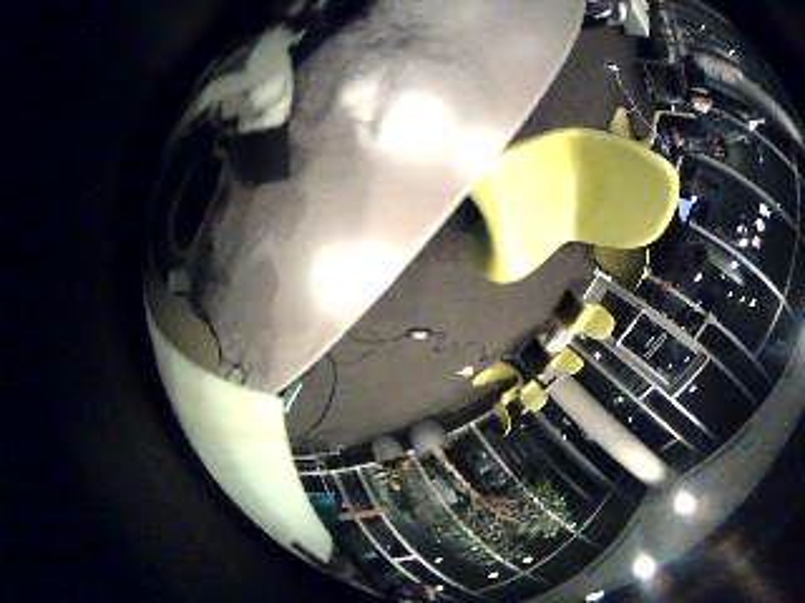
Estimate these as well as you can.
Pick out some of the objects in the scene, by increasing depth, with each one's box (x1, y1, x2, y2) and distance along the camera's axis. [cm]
yellow chair: [473, 128, 679, 284]; 62.5 cm
yellow chair: [473, 362, 523, 387]; 228.6 cm
yellow chair: [566, 302, 616, 342]; 235.5 cm
yellow chair: [538, 349, 584, 384]; 259.8 cm

